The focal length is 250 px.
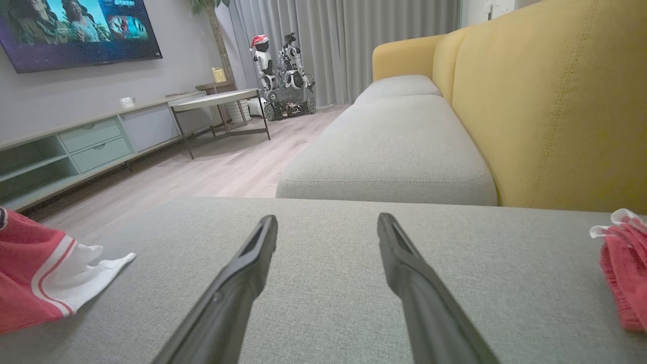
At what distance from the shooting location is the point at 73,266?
1.059ft

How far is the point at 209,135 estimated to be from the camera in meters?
3.020

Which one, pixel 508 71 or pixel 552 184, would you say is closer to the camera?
pixel 552 184

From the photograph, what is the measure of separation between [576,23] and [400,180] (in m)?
0.390

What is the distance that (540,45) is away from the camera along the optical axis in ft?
1.421

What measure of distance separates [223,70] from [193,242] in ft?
11.181

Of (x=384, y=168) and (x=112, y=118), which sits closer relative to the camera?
(x=384, y=168)

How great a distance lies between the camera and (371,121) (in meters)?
0.972

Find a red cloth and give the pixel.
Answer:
[625,268]

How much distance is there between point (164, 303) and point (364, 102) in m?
1.377

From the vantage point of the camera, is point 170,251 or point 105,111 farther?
point 105,111

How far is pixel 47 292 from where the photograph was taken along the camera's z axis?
0.942ft

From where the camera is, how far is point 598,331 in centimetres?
19.4

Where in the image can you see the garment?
(35, 273)

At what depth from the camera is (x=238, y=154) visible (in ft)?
7.063

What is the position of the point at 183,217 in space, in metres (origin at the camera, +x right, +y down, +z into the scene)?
(-0.282, 0.031, 0.497)

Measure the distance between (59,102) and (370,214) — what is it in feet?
8.523

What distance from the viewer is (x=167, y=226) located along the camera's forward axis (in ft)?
1.543

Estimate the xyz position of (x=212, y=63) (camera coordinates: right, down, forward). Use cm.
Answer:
(-147.6, -183.9, 325.7)
